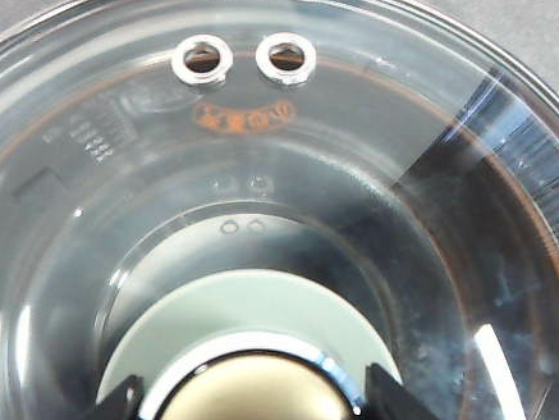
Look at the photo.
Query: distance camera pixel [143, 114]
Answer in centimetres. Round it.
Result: Estimated at 18 cm.
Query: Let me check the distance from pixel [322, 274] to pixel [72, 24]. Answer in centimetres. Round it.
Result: Approximately 14 cm.
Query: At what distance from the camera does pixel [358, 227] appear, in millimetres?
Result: That's 242 mm.
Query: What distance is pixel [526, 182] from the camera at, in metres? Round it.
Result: About 0.18 m.
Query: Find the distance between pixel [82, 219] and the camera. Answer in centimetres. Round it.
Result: Its depth is about 20 cm.
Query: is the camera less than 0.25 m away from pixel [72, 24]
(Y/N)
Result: Y
